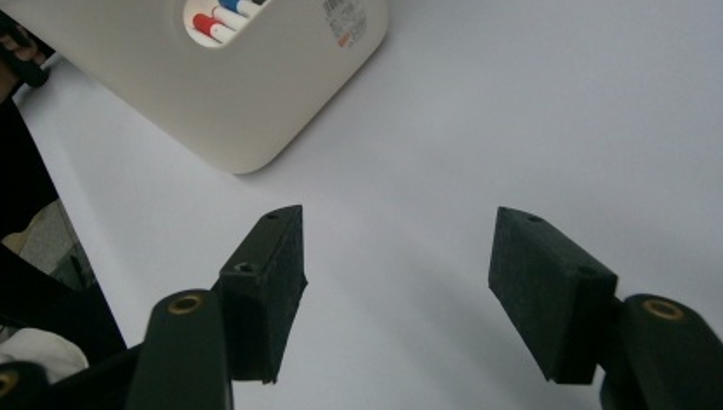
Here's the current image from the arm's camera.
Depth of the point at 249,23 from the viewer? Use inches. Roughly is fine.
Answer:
The depth is 7 in.
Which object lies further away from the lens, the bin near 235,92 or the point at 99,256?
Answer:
The point at 99,256, it's more distant.
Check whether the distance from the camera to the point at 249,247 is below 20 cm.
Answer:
Yes
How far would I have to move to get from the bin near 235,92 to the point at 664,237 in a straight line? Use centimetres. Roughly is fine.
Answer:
I'd say 21 cm.
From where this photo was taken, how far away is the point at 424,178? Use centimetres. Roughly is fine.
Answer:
Estimated at 21 cm.
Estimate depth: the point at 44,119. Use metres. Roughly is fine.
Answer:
It's 0.42 m away.
